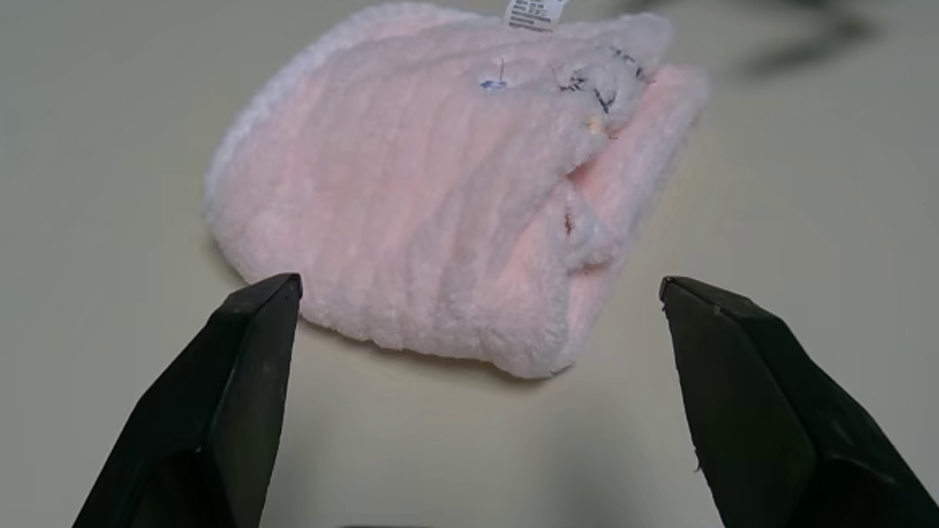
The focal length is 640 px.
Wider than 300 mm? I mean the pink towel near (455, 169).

No.

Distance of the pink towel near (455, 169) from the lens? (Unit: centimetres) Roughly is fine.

21

